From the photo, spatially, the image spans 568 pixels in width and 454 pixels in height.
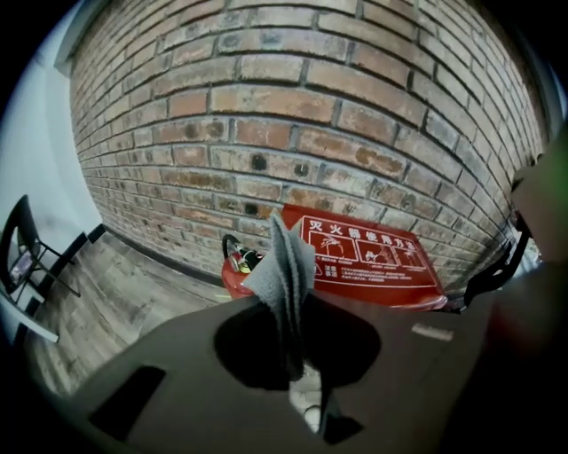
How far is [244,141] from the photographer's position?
9.16 inches

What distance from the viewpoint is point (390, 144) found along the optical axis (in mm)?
196

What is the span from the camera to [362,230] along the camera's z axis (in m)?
0.252

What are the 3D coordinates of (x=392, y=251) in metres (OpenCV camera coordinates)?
(0.208, 0.051, 0.220)

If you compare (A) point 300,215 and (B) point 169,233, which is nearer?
(A) point 300,215

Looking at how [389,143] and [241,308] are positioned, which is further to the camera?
[389,143]

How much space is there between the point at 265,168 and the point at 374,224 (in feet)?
0.882

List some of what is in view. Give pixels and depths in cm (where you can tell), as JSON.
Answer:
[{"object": "black extinguisher hose", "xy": [227, 243]}, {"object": "folding chair", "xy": [27, 258]}, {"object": "red box", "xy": [377, 252], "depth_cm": 21.4}, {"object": "grey cloth", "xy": [287, 275], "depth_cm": 8.4}]

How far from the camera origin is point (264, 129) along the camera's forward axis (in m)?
0.215

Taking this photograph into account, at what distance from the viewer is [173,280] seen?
0.577m

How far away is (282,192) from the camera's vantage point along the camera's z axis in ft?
0.960

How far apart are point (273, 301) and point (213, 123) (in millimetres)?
319

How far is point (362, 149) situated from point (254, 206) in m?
0.267

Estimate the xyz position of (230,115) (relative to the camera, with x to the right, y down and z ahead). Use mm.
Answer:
(-107, -210, 202)

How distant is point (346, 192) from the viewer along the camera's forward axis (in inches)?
10.72

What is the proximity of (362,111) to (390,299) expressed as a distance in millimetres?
310

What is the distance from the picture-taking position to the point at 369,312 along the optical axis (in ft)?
0.172

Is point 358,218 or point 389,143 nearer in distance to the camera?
point 389,143
